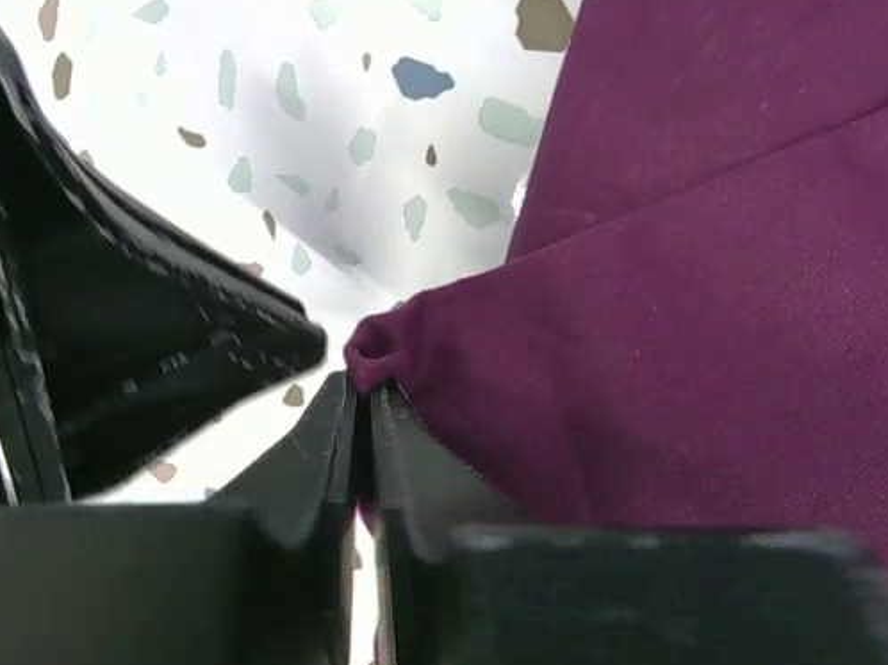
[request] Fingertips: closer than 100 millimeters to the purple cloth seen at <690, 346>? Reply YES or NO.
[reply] YES.
